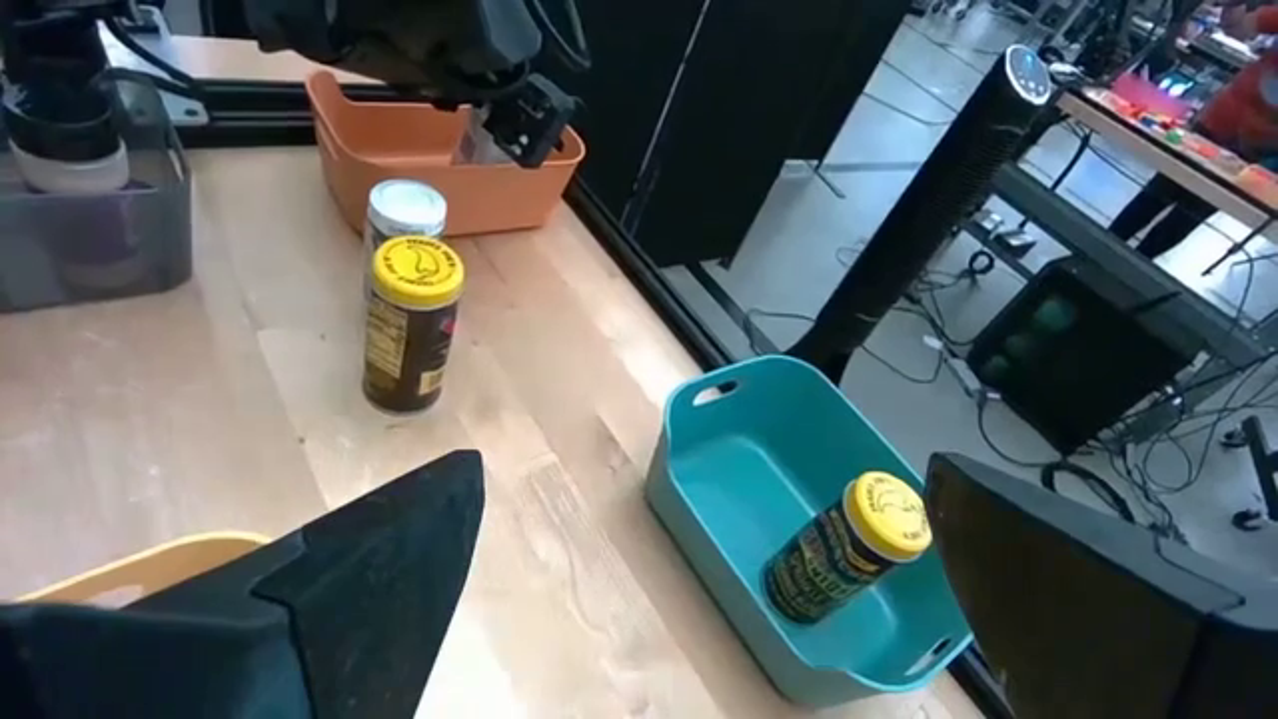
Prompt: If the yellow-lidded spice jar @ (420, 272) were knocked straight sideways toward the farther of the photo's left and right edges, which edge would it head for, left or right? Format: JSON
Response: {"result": "right"}

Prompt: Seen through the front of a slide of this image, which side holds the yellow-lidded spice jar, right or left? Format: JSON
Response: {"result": "left"}

